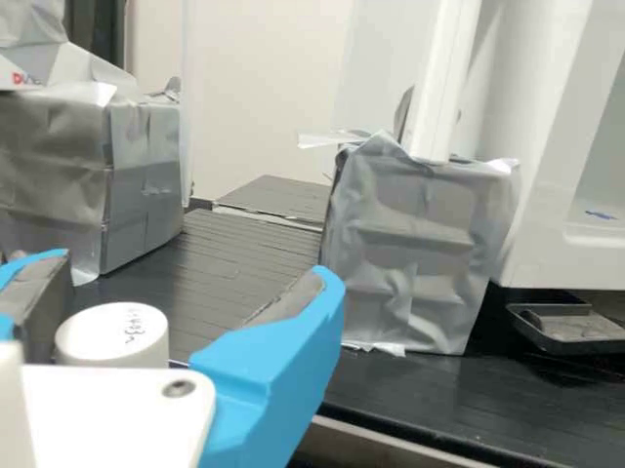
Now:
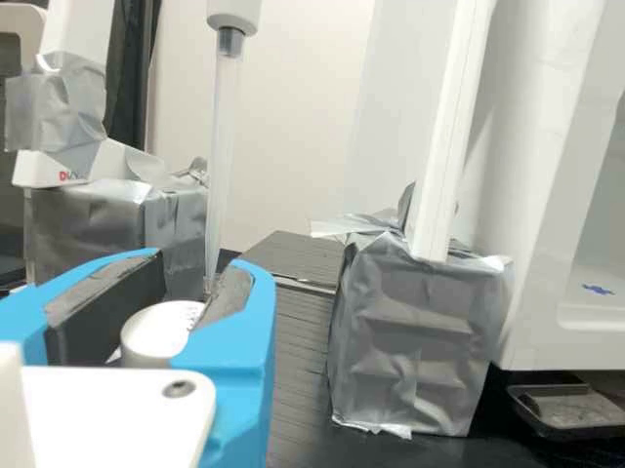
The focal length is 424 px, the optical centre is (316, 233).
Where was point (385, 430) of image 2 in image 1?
[377, 348]
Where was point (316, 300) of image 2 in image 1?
[306, 235]
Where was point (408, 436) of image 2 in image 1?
[402, 354]
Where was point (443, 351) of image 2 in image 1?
[441, 265]
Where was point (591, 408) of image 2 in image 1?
[593, 327]
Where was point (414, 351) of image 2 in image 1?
[410, 265]
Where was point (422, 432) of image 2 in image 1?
[416, 350]
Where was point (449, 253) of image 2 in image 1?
[450, 159]
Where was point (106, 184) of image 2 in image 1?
[66, 87]
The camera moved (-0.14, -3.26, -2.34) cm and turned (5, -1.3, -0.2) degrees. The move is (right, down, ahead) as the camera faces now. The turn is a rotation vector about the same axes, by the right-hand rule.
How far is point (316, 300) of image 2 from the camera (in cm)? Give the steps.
Same point in image 1: (306, 235)
Lens distortion: small
Without the rotation = (306, 235) rotated by (-5, 1.3, 0.2) degrees = (316, 272)
Disparity in y = 272 - 300 = -28 px
Pixels from centre = 272 - 233 = 39 px
Depth = (focal length * move down - pixels from centre * move ahead) / disparity = (424 * (-3.26) - 39 * (-2.34)) / (-28) = (-1382.24 - (-91.26)) / (-28) = -1290.98 / (-28) = 46.1 cm
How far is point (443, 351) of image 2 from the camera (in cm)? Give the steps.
Same point in image 1: (441, 265)
Lens distortion: small
Without the rotation = (441, 265) rotated by (-5, 1.3, 0.2) degrees = (453, 303)
Disparity in y = 303 - 351 = -48 px
Pixels from centre = 303 - 233 = 70 px
Depth = (focal length * move down - pixels from centre * move ahead) / disparity = (424 * (-3.26) - 70 * (-2.34)) / (-48) = (-1382.24 - (-163.8)) / (-48) = -1218.44 / (-48) = 25.4 cm
